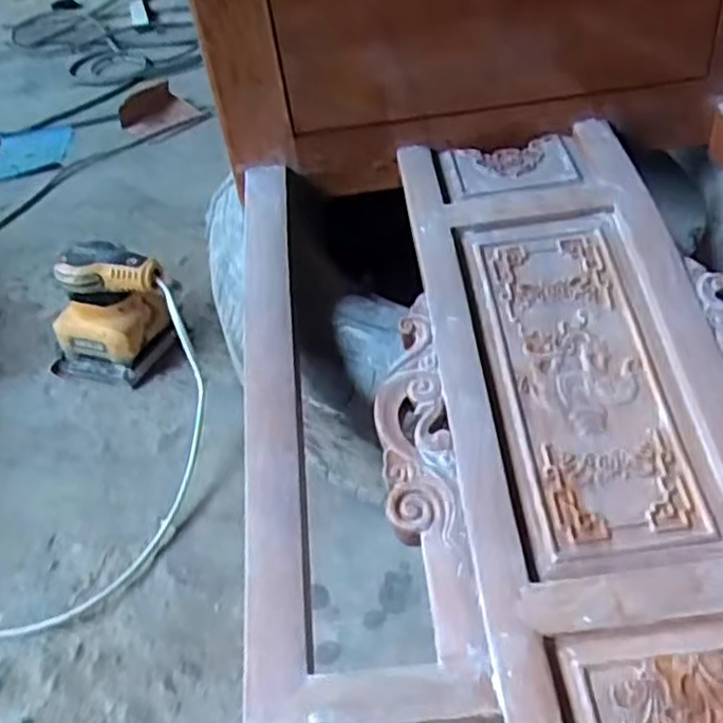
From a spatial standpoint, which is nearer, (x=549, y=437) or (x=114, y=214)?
(x=549, y=437)

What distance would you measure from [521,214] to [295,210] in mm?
186

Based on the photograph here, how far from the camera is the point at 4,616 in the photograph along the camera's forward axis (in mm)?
637

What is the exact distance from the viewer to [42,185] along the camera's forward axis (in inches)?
44.04

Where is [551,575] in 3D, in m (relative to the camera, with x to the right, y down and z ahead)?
(0.101, 0.114, 0.416)

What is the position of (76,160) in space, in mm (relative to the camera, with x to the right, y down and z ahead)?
(-423, -299, 1158)

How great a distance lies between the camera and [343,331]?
563mm

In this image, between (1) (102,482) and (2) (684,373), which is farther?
(1) (102,482)

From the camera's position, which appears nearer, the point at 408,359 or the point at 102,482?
the point at 408,359

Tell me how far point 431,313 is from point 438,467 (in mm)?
108

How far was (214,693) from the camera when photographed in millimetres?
575

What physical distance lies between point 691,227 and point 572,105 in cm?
29.6

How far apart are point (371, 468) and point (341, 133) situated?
269 millimetres

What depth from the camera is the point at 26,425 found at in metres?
0.783

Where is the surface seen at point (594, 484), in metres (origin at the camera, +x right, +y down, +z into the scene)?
(0.134, 0.071, 0.448)

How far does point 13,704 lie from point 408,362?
1.308ft

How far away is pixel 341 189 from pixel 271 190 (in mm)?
72

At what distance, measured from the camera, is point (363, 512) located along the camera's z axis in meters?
0.658

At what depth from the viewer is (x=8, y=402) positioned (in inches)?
31.79

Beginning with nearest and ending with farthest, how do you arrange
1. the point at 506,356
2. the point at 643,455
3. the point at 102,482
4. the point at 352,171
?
the point at 643,455
the point at 506,356
the point at 352,171
the point at 102,482

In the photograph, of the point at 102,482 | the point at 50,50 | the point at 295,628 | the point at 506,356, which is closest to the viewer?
the point at 295,628

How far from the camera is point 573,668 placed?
1.270 feet

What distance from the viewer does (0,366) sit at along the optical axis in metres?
0.854
